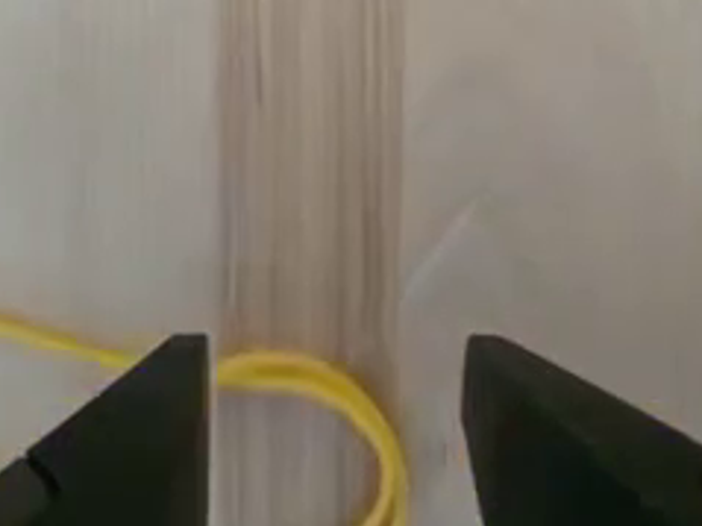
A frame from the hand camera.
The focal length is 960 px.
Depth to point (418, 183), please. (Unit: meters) The camera is 0.131m from point (418, 183).
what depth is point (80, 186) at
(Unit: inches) 5.5in.
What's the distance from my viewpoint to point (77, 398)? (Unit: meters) Depth: 0.144m.
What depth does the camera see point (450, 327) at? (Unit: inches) Around 5.3in.
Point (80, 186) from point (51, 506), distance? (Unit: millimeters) It comes to 81mm.
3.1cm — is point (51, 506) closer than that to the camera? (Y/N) N
